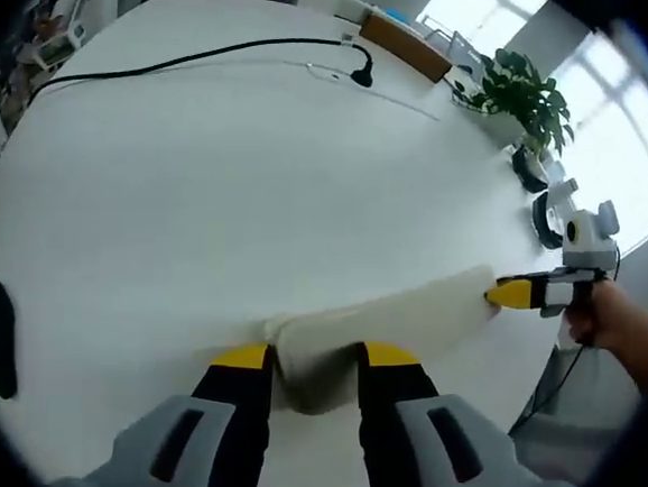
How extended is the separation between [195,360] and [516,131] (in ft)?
3.202

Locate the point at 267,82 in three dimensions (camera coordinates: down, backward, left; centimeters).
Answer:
(-19.5, -23.6, 7.0)

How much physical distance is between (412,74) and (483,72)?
0.938ft

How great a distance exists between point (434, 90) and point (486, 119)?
272 millimetres

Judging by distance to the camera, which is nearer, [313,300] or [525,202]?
[313,300]

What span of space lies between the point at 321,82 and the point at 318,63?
0.074 metres

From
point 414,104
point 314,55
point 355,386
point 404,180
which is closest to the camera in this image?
point 355,386

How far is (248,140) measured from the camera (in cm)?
18.9

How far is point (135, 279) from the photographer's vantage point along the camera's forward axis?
4.50 inches

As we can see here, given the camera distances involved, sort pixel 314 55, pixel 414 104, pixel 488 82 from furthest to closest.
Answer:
pixel 488 82, pixel 414 104, pixel 314 55

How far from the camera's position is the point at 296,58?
0.951ft

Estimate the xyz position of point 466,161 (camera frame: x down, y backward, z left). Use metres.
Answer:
(-0.154, -0.371, -0.271)

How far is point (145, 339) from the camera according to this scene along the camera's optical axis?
104mm

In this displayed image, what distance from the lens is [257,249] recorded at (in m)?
0.157

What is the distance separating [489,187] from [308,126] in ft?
1.216

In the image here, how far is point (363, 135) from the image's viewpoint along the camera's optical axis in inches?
10.15

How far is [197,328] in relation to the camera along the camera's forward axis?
0.122m

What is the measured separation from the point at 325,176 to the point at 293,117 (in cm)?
8.2

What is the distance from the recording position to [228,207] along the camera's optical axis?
15.9cm

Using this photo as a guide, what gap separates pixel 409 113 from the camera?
1.137 feet

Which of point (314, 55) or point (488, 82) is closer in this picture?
point (314, 55)

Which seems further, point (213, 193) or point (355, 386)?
point (213, 193)

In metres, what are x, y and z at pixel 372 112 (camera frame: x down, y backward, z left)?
(-0.182, -0.292, -0.068)
